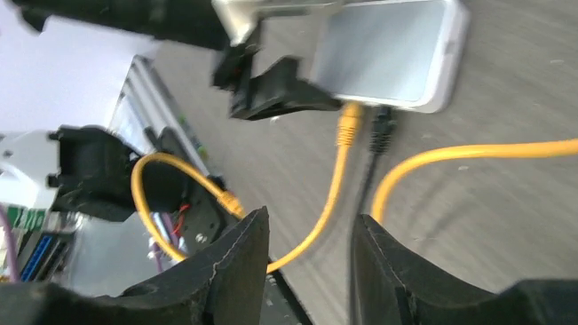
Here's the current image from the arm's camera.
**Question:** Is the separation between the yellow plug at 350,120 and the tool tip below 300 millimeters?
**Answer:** yes

